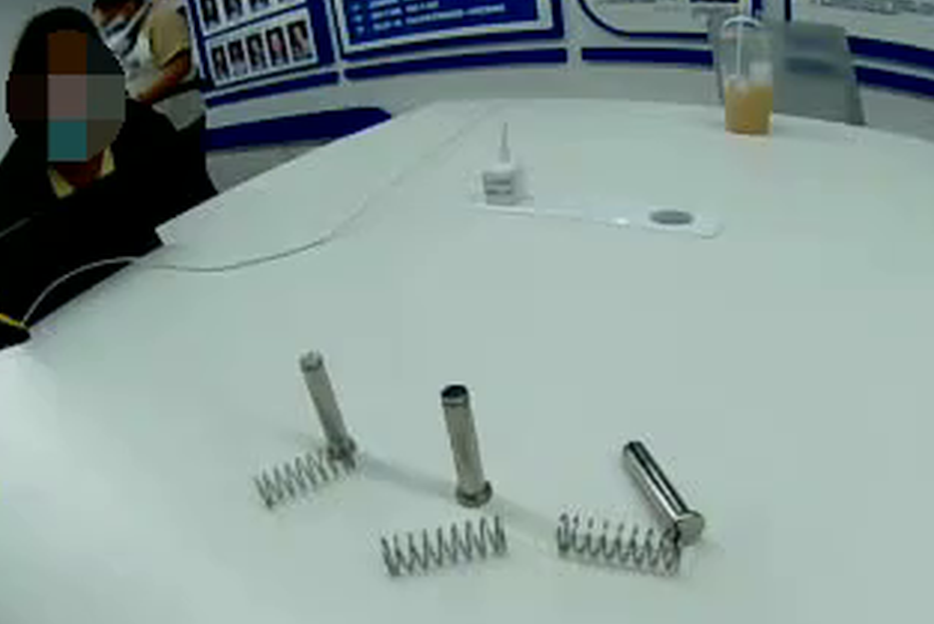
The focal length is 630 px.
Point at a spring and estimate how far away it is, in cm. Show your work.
Location: (416, 550)
Endpoints: (381, 558), (505, 534)
Apparent size = √((505 − 381)² + (558 − 534)²) = 126 px
Actual size ≈ 5.3 cm
Distance from the camera = focal length × actual size ÷ apparent size = 630 × 5.3 ÷ 126 = 26.5 cm
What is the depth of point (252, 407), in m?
0.37
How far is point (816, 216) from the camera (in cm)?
52.1
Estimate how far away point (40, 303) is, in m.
0.59
